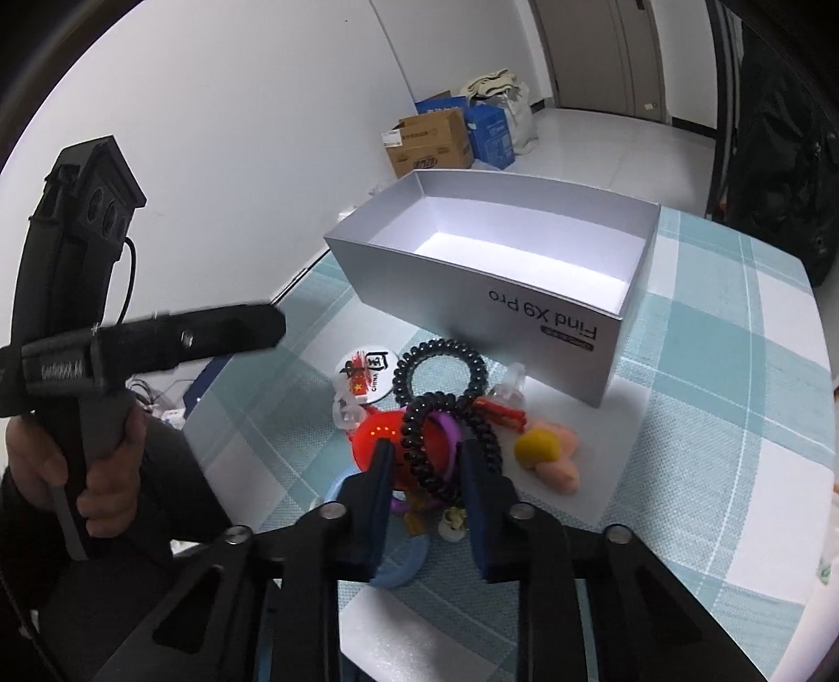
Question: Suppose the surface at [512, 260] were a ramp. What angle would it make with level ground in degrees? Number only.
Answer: 2

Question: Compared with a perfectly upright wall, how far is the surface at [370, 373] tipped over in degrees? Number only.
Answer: 82

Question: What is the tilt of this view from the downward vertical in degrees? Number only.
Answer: 44

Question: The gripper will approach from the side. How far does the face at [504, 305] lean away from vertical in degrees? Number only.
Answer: 1

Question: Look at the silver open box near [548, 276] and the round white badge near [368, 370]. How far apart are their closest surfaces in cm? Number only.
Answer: 2

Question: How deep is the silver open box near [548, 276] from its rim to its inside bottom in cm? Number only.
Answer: 6

